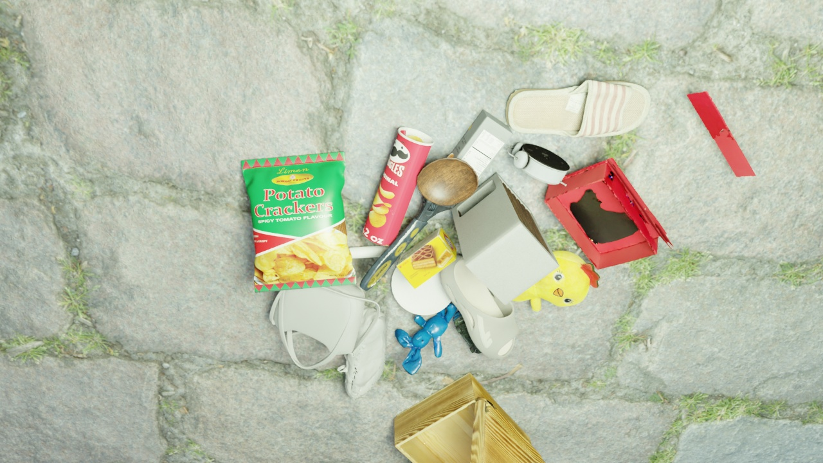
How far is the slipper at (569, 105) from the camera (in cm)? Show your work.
Edges: (506, 110), (649, 106)
Actual span across the line of sight ≈ 26.1 cm
Apparent span = sqrt((649 - 506)^2 + (110 - 106)^2) = 143 px
Focal length ≈ 590 px
Depth = focal length * actual span / apparent span = 590 * 26.1 / 143 = 107.7 cm
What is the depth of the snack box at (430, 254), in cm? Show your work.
Edges: (403, 276), (451, 240)
Actual span across the line of sight ≈ 11.8 cm
Apparent span = sqrt((451 - 403)^2 + (276 - 240)^2) = 60 px
Depth = focal length * actual span / apparent span = 590 * 11.8 / 60 = 116.0 cm
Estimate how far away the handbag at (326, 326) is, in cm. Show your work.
Edges: (268, 316), (381, 316)
Actual span across the line of sight ≈ 23.1 cm
Apparent span = 381 - 268 = 113 px
Depth = focal length * actual span / apparent span = 590 * 23.1 / 113 = 120.6 cm
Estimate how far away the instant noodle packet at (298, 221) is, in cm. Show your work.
Edges: (292, 156), (304, 288)
Actual span across the line of sight ≈ 25.2 cm
Apparent span = sqrt((304 - 292)^2 + (288 - 156)^2) = 133 px
Depth = focal length * actual span / apparent span = 590 * 25.2 / 133 = 111.8 cm
